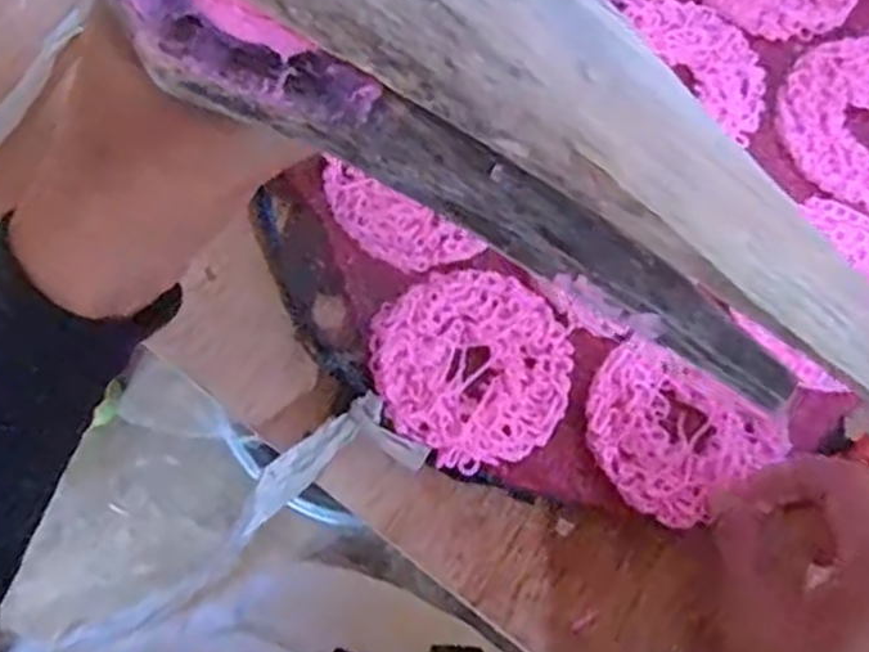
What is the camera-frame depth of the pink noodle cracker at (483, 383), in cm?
36.5
